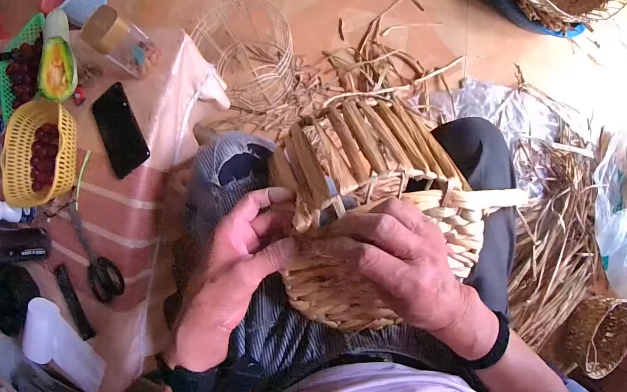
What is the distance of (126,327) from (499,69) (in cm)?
116.2

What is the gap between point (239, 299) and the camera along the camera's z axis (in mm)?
273

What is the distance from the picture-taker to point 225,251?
287mm

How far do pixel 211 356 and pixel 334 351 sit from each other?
0.163 m

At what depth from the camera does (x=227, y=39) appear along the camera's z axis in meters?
0.980

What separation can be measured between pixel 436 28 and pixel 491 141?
2.087ft

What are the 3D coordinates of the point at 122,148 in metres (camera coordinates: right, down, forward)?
(-0.310, -0.077, 0.465)

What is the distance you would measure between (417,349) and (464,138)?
284mm

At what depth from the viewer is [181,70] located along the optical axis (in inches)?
19.23

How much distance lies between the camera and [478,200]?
1.039 feet

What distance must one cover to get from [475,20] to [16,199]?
1.292 metres

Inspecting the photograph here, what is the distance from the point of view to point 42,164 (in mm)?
463

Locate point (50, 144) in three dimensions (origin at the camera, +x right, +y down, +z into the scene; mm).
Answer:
(-495, -96, 465)

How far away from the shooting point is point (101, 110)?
46.8 cm

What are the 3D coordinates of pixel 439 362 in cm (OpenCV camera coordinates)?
(15.7, 20.1, 33.9)

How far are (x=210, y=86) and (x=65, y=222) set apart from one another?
1.236 feet

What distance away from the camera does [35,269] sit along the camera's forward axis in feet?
1.533

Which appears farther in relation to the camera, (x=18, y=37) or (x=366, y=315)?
(x=18, y=37)

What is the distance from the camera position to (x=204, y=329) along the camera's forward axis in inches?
10.35
